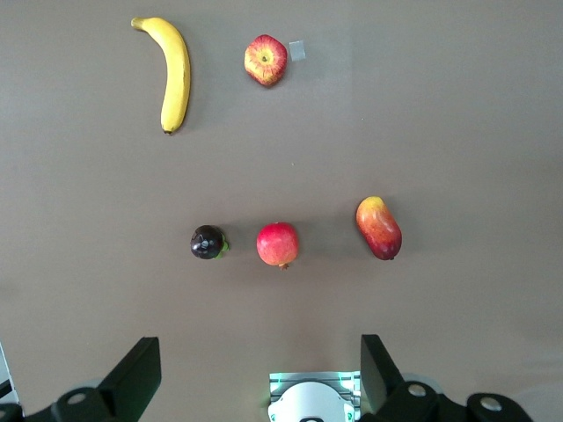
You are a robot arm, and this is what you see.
Prompt: Considering the gripper fingers open to 12 cm, is the apple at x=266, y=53 too wide to fit between them?
Response: No

Prompt: What should the robot do to move the banana at x=159, y=28 to where the apple at x=266, y=53 is? Give the distances along the camera's left/right, up/down and forward/back.
Response: 17.5 cm to the right, 5.0 cm down, 1.9 cm back

